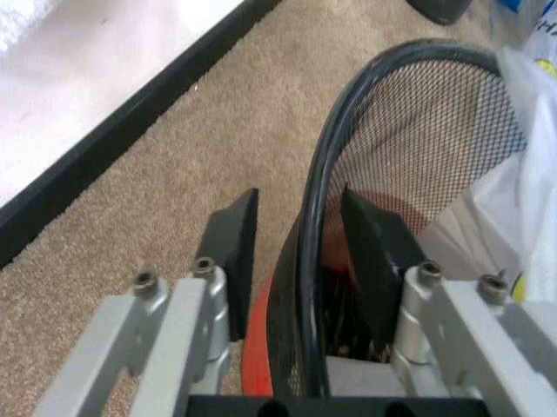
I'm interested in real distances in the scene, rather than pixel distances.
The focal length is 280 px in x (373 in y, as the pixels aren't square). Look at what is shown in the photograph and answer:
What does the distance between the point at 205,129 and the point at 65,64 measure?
18.2cm

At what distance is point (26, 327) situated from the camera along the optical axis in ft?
0.902

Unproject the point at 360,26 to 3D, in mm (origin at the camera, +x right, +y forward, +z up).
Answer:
(173, 581, 281)

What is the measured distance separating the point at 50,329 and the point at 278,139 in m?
0.324

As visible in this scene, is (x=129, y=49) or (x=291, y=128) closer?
(x=129, y=49)

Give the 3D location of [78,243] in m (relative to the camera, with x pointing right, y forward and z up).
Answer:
(-0.219, 0.310, -0.029)

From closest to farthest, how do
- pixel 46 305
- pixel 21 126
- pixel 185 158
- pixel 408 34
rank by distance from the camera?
pixel 21 126 < pixel 46 305 < pixel 185 158 < pixel 408 34

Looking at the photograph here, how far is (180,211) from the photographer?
35.6 centimetres

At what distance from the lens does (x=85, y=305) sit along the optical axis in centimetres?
29.5

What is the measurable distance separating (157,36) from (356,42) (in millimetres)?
394

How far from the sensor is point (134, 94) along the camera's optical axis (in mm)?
326

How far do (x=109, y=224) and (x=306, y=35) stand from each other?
1.343ft

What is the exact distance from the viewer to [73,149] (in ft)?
0.947

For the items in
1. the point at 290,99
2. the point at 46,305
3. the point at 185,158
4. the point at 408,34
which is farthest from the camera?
the point at 408,34

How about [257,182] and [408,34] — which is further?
[408,34]

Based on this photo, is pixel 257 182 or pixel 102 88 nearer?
pixel 102 88

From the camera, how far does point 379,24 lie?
0.600 metres

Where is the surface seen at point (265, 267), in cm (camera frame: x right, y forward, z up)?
(-1.4, 36.7, -5.7)

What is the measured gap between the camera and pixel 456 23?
674 mm

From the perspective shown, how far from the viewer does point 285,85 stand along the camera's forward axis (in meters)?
0.474

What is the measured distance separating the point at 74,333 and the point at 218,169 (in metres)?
0.212

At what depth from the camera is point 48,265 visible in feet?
0.970
